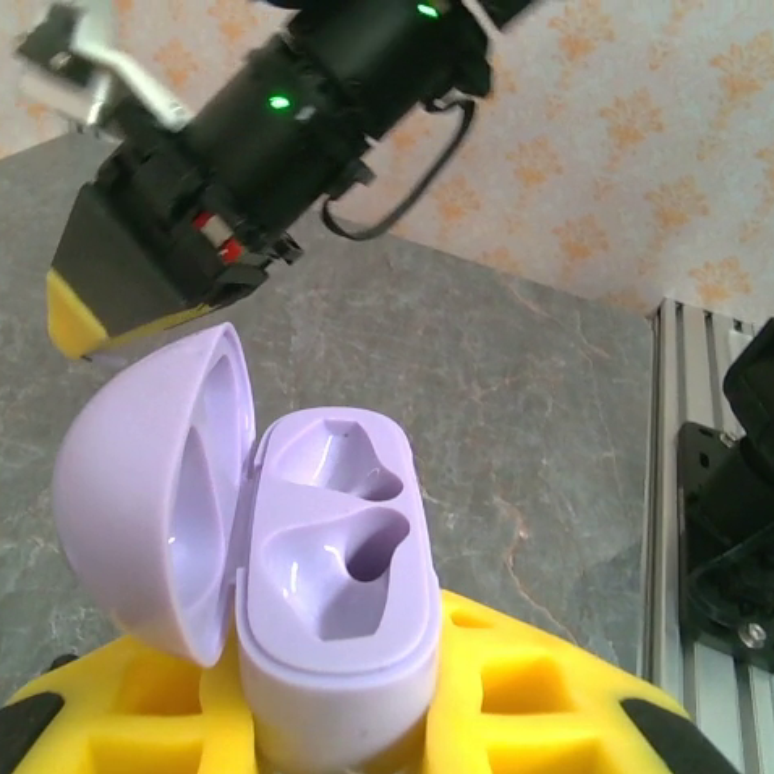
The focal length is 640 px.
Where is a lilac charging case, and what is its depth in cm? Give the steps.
Location: (193, 525)
Endpoints: (104, 388), (435, 683)
Span in pixels = √((435 - 104)² + (683 - 388)²) = 443 px
Real span ≈ 4.3 cm
Distance from the camera = focal length × real span / span in pixels = 640 × 4.3 / 443 = 6.2 cm
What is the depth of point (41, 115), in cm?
76.2
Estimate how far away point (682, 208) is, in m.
0.614
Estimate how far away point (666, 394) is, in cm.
53.7
